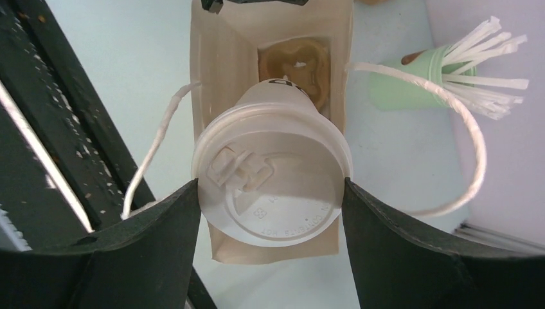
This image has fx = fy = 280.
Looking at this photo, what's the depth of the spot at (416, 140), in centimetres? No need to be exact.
66 centimeters

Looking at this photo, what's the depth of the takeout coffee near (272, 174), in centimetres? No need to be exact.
14 centimeters

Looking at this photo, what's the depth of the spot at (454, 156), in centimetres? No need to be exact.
74 centimeters

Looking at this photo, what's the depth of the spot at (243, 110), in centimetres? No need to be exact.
14 centimeters

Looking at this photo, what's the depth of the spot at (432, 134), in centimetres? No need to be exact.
69 centimeters

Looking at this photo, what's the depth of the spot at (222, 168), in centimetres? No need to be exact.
14 centimeters

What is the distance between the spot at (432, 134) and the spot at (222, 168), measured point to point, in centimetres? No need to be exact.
69 centimeters

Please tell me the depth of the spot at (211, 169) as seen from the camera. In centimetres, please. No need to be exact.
14 centimeters

